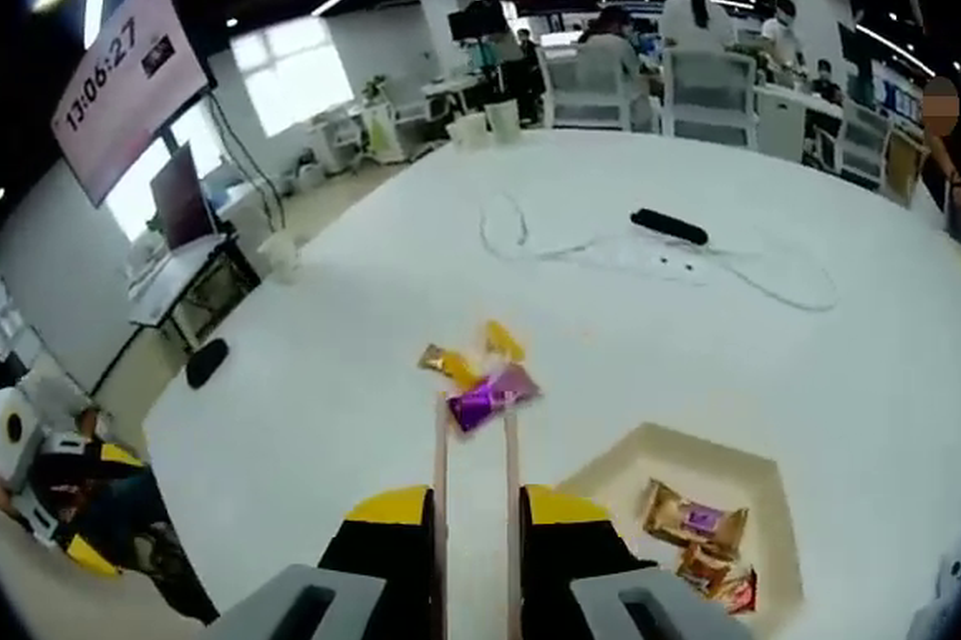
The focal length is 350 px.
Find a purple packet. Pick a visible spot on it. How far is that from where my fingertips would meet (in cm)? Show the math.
Where the fingertips would meet: at (506, 467), depth ≈ 12.8 cm
Purple packet: at (474, 407), depth ≈ 29.8 cm
Forward = object depth − fingertip depth = 29.8 − 12.8 = 17.0 cm
Right of the fingertips ≈ -1.3 cm
Down from the fingertips ≈ 1.7 cm
Total distance = √(forward² + right² + down²) = √(17.0² + (-1.3)² + 1.7²) = 17.1 cm
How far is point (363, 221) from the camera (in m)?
0.689
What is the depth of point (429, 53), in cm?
487.4
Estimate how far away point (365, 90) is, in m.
3.202
